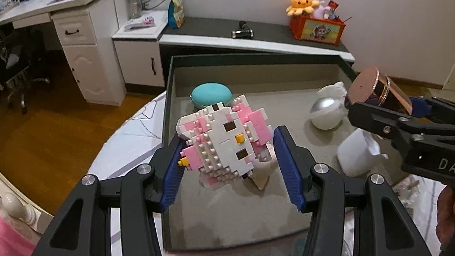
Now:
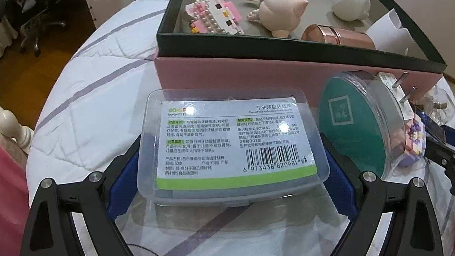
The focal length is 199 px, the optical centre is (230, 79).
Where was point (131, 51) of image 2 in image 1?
hidden
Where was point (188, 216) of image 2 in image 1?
out of view
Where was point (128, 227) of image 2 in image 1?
out of view
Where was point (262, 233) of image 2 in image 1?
out of view
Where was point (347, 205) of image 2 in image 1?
on the gripper
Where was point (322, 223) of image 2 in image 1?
out of view
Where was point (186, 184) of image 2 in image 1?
out of view
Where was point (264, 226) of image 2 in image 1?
out of view
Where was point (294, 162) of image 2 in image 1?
out of view
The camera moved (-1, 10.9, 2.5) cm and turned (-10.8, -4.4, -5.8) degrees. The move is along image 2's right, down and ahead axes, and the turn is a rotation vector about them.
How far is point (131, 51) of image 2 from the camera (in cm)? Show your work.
In image 1: hidden, so can't triangulate
Depth by eye ≈ 15.5 cm
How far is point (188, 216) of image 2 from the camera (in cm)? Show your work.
In image 1: out of view, so can't triangulate
Depth by eye ≈ 8.4 cm
